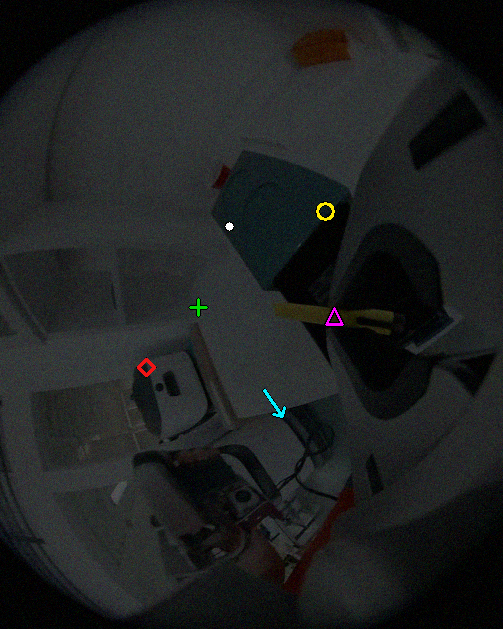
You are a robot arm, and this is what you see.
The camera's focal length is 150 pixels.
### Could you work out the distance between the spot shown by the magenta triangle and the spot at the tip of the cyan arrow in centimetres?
around 116.7 cm

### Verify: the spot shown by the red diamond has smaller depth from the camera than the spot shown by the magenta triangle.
no

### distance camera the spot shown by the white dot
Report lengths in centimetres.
around 23.0 cm

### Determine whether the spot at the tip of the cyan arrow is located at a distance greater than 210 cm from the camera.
no

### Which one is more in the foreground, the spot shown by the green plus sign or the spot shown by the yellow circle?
the spot shown by the yellow circle

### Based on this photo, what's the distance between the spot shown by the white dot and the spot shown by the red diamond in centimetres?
around 97.3 cm

